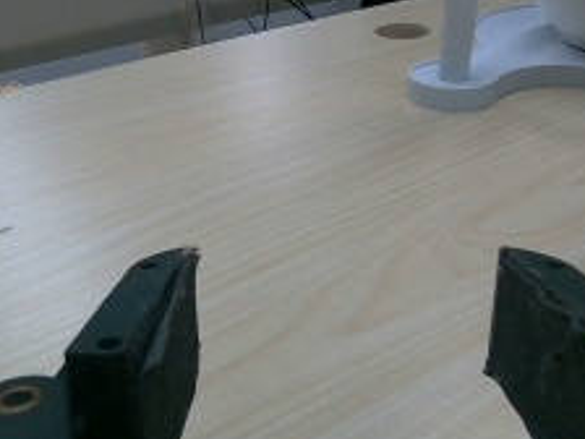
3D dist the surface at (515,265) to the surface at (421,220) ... 17.0 centimeters
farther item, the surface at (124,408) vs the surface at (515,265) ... The surface at (515,265)
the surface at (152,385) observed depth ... 7.3 centimeters
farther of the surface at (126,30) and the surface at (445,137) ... The surface at (126,30)
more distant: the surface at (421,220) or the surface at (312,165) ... The surface at (312,165)
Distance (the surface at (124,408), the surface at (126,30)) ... 130.2 centimeters
